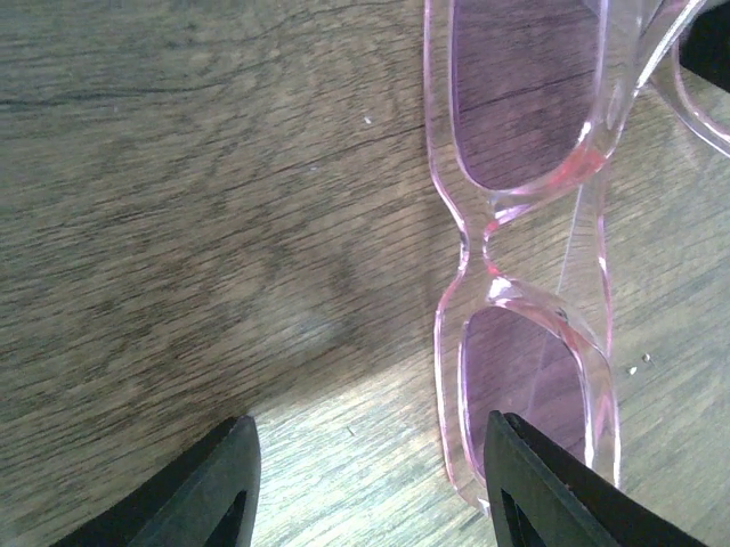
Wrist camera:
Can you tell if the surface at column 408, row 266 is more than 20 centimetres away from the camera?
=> no
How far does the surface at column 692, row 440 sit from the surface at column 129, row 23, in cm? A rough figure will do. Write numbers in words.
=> twenty-three centimetres
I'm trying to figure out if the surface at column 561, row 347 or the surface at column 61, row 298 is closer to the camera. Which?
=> the surface at column 61, row 298
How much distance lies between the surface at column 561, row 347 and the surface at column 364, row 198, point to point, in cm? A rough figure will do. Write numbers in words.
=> eight centimetres
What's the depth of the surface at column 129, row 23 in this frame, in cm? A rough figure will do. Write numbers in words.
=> eight centimetres
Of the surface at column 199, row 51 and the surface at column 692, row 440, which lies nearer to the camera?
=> the surface at column 199, row 51
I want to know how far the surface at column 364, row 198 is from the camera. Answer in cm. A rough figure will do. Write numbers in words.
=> ten centimetres
